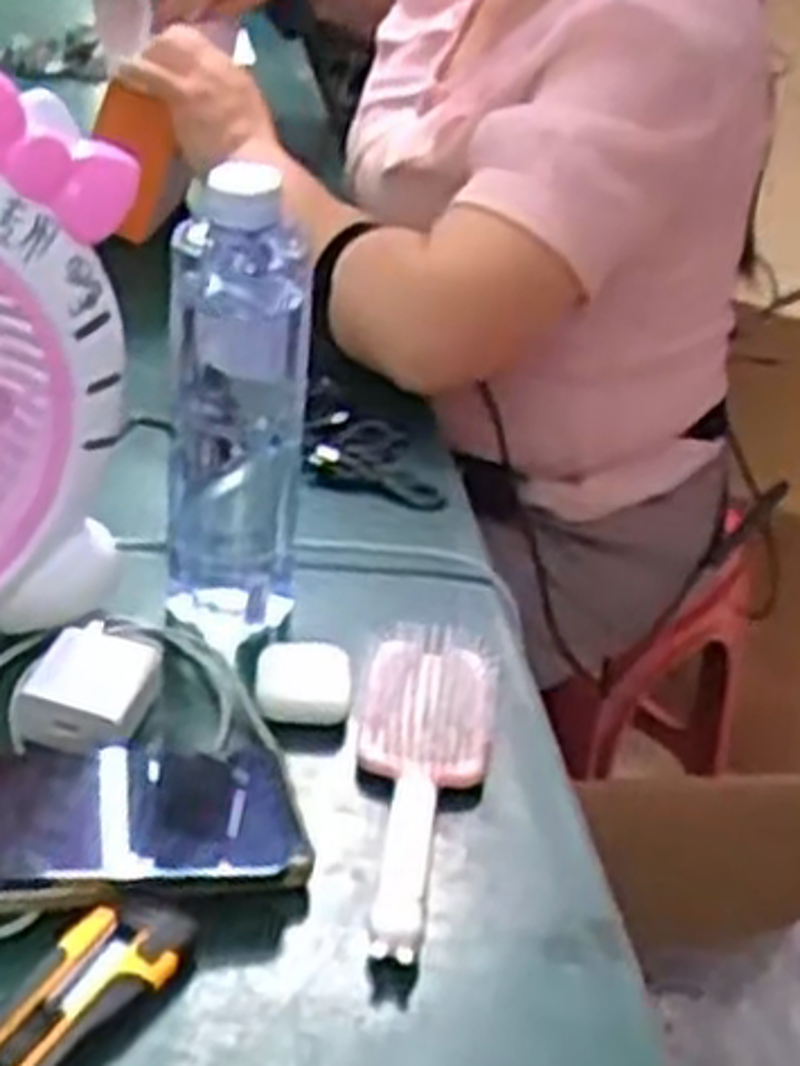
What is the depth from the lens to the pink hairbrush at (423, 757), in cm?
68.8
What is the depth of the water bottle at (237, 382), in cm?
75.1
